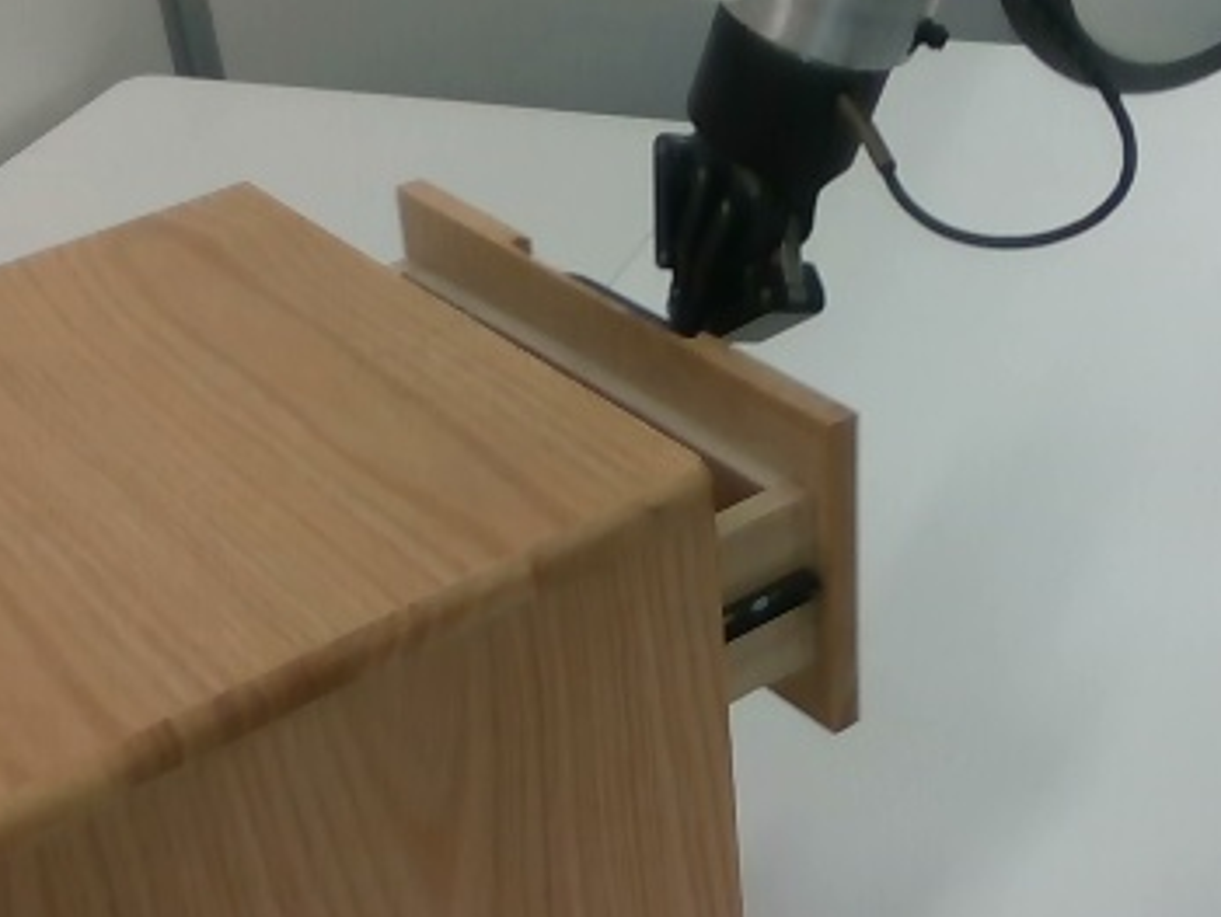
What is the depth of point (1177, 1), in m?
0.70
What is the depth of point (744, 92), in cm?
83.7
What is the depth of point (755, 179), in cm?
87.3
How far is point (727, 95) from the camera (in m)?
0.84
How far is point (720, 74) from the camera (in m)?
0.84
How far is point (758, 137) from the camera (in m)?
0.84
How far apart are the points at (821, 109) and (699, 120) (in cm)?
5.2
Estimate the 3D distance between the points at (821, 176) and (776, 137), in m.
0.03
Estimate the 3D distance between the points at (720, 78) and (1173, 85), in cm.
18.9
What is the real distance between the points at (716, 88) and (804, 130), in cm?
3.9
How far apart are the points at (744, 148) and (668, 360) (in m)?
0.12
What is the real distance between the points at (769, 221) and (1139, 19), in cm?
20.1
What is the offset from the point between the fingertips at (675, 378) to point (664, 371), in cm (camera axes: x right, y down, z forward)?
-0.5, -0.2, -1.4
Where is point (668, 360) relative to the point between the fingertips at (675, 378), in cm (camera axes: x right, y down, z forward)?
-0.3, -0.6, -1.7
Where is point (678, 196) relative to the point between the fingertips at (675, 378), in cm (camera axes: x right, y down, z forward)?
0.2, -7.7, -2.5
